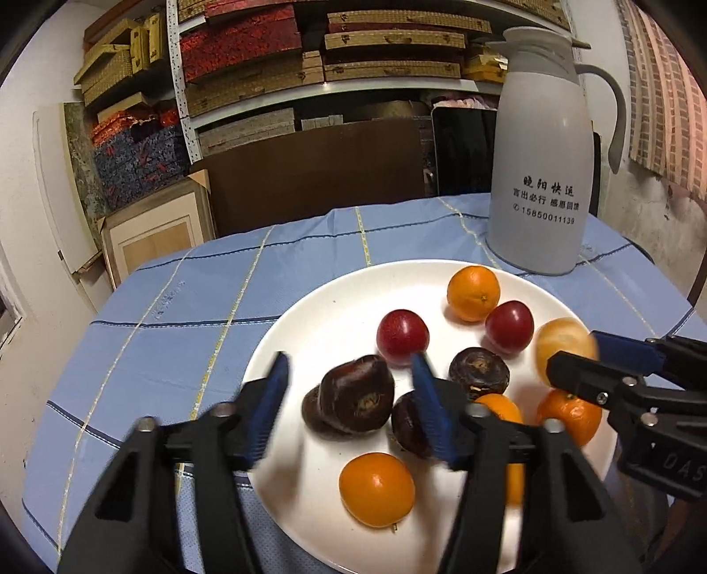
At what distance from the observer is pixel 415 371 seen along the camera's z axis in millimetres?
110

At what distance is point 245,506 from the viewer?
0.12 metres

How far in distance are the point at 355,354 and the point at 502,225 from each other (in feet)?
0.77

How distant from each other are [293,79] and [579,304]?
1030 mm

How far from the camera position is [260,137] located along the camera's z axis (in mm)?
882

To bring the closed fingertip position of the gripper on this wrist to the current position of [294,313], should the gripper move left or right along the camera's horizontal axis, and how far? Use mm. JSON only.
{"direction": "left", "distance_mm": 44}

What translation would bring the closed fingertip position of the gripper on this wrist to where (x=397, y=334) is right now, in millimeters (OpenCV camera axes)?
(32, -6, 46)

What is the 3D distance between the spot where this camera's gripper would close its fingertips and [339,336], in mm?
90

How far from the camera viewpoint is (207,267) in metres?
0.38

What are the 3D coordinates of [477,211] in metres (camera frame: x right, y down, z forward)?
(0.218, -0.135, 0.411)

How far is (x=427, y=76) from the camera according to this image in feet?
2.50

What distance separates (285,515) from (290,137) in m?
1.02

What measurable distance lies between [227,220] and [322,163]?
0.42m

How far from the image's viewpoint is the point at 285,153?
880 mm

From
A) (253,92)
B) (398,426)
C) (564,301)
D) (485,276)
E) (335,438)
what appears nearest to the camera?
(398,426)

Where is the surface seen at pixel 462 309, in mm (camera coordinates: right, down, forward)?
(91, 15, 204)

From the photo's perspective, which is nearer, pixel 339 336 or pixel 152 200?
pixel 339 336

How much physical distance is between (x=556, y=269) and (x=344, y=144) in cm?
84.8

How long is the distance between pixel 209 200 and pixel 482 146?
106.6cm

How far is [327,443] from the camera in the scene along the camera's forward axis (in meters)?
0.15

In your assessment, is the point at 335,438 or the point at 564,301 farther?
the point at 564,301

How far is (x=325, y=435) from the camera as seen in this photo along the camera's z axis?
0.510ft

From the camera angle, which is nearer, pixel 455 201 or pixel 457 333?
pixel 457 333

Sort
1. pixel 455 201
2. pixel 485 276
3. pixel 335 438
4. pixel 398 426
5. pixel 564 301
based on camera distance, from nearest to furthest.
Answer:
pixel 398 426, pixel 335 438, pixel 485 276, pixel 564 301, pixel 455 201

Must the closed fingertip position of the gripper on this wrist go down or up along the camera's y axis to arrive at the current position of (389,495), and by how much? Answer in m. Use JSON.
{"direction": "down", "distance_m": 0.058}

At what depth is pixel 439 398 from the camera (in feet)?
0.28

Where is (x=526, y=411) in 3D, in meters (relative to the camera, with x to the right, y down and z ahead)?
(0.121, 0.083, 0.143)
